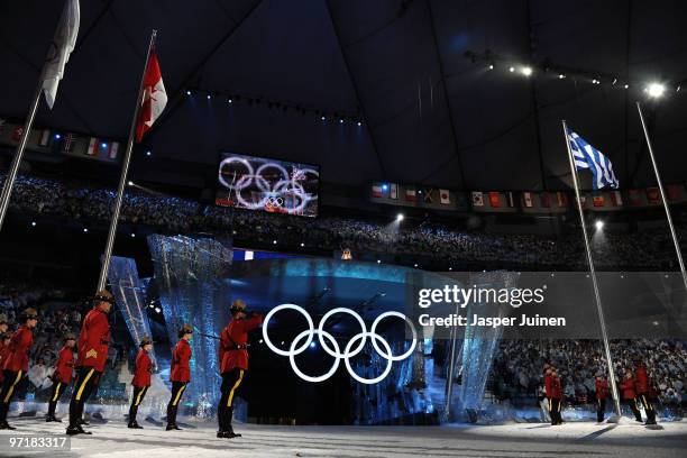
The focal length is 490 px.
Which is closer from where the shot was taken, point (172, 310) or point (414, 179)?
point (172, 310)

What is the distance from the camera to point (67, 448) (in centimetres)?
519

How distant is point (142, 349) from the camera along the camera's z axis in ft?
35.4

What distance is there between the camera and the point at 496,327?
1922 centimetres

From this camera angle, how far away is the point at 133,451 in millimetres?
5191

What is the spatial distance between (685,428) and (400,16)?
24.7 meters

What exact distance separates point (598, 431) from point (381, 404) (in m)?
9.89

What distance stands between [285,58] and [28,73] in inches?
587

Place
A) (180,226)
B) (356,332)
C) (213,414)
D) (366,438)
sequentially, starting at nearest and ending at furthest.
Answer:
(366,438)
(213,414)
(356,332)
(180,226)

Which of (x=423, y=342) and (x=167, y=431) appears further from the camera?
(x=423, y=342)

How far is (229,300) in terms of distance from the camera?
645 inches

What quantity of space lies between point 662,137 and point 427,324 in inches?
1093

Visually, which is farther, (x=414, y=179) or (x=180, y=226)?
(x=414, y=179)

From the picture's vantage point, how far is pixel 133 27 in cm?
2738

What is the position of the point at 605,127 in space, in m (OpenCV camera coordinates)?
(19.01, -7.37, 35.28)

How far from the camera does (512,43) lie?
1219 inches

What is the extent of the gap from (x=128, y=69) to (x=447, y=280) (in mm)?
22458

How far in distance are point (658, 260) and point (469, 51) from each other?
775 inches

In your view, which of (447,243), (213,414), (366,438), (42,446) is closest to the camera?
(42,446)

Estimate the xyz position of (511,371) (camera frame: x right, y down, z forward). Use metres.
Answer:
(7.77, 6.58, 22.53)

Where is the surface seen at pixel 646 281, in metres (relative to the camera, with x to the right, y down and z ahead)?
(20.79, 3.59, 33.44)

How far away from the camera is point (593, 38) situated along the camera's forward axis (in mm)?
31109

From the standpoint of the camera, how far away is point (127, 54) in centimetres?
2825
